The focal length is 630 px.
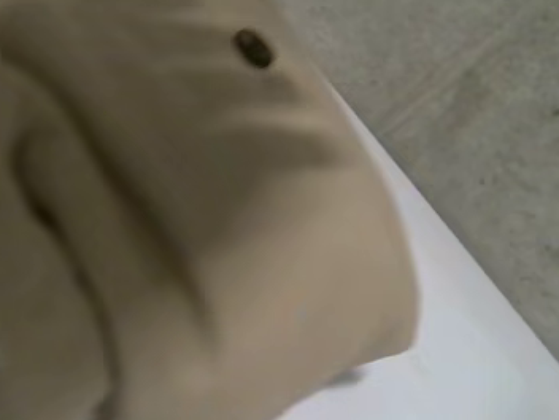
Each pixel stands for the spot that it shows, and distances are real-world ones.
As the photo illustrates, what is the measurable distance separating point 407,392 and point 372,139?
0.42m

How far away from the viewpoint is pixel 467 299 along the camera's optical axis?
21.19 inches

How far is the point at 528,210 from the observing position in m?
0.66

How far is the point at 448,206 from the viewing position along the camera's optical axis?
2.266 ft

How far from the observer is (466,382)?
395 millimetres

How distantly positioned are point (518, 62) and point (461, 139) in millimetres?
93

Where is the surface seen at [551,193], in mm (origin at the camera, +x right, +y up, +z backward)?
(264, 17, -649)

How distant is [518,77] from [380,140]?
0.15 m

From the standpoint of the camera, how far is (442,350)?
0.40 m

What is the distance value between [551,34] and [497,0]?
63 mm

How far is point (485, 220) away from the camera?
67.6 centimetres

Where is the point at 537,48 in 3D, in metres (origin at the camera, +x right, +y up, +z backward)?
(0.254, 0.161, -0.648)

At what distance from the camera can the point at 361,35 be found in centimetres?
72.0

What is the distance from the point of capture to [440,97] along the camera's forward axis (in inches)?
27.09
